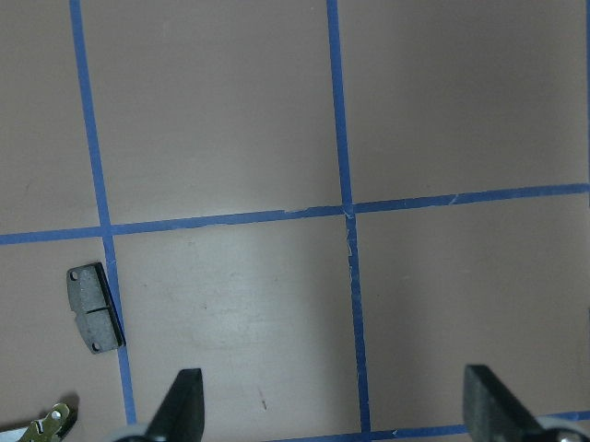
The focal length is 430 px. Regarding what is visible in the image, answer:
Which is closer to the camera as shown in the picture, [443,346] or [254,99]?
[254,99]

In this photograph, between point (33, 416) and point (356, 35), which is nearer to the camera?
point (356, 35)

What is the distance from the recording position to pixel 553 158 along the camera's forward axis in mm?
419

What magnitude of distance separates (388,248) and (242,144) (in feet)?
0.582

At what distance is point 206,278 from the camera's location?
43.8cm

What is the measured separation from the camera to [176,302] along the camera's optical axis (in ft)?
1.449

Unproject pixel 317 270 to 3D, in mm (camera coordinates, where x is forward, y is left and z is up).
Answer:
(437, -15, -49)

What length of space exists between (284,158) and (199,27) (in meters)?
0.145

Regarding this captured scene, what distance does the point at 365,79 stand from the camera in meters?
0.407

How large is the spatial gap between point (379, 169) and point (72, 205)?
11.99 inches

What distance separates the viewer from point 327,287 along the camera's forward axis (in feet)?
1.446

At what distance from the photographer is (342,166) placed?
0.421 meters

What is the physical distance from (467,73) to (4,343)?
21.21 inches

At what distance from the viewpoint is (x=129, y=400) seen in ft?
1.500

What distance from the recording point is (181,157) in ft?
1.374

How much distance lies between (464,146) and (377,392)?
0.270 m

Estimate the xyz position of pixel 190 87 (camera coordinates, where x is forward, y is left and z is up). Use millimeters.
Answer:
(409, 107, 127)

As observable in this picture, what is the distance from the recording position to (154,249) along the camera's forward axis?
43.2 centimetres

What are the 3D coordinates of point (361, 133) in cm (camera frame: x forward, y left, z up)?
(41.5, -5.7, 8.6)

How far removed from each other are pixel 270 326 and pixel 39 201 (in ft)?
0.859

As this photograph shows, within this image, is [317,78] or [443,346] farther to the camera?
[443,346]
